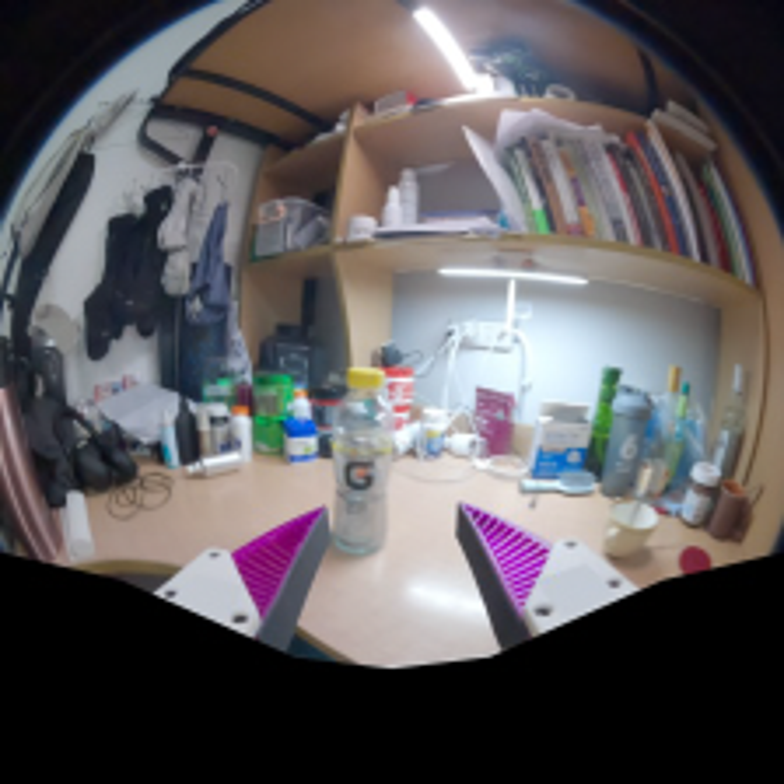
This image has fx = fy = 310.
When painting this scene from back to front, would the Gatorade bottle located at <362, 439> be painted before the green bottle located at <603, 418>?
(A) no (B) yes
A
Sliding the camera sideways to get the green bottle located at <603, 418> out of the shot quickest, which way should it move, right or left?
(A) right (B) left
B
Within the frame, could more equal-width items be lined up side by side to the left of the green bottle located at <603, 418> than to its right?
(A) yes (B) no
A
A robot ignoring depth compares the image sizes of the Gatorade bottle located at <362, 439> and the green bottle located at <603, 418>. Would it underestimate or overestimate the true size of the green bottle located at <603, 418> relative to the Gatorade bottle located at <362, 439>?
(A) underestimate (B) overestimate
A
